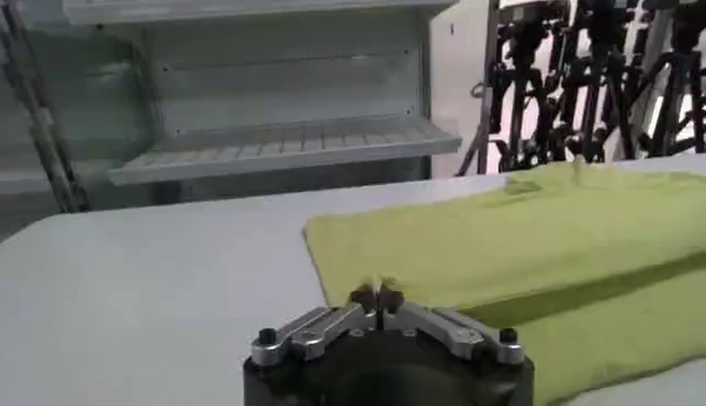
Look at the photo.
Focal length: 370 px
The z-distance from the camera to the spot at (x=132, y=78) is 110 cm.
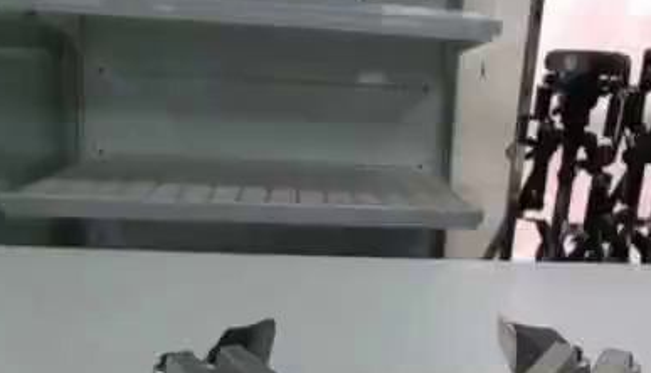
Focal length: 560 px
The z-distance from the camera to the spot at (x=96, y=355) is 40 cm.
